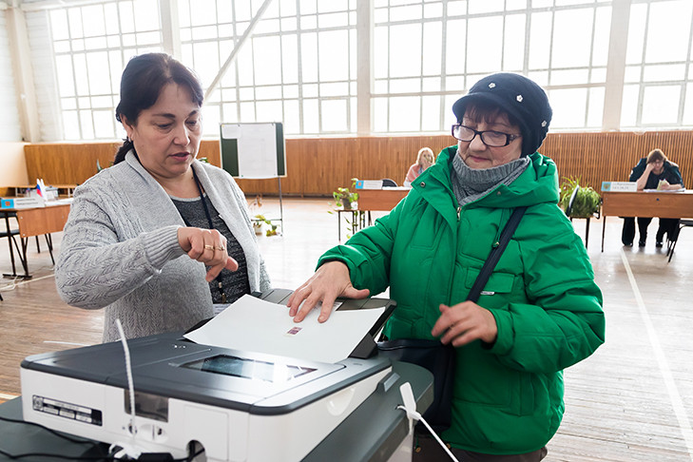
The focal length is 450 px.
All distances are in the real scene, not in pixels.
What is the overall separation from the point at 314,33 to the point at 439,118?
4051 millimetres

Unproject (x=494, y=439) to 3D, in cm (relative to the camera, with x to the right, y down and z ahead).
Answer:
(29, 41, 87)

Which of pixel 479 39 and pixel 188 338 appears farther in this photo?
pixel 479 39

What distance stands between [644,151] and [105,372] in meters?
11.7

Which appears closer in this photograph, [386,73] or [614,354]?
[614,354]

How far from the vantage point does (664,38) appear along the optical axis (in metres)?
9.66

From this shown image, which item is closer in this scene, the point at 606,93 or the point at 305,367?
the point at 305,367

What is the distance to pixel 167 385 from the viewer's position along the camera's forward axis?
47 cm

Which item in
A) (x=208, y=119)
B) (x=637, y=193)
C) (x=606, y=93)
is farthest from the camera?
(x=208, y=119)

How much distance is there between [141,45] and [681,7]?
1376 centimetres

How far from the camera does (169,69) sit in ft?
3.56

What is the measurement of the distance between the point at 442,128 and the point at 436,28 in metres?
2.45

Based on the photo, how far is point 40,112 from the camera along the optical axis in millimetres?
14242

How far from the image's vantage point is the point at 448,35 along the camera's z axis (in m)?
11.0

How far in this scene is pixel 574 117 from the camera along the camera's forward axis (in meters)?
10.6

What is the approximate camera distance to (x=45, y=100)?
552 inches

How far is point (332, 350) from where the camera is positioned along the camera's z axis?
649mm

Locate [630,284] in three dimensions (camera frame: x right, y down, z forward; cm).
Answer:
(275, 52, 431)

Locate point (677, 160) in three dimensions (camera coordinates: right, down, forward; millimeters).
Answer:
(7191, -1539, 9695)

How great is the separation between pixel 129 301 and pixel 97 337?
2597 mm

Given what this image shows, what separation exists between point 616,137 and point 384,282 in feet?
35.7

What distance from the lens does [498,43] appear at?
10.6 metres

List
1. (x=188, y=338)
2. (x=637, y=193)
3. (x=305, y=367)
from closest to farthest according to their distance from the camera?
(x=305, y=367)
(x=188, y=338)
(x=637, y=193)
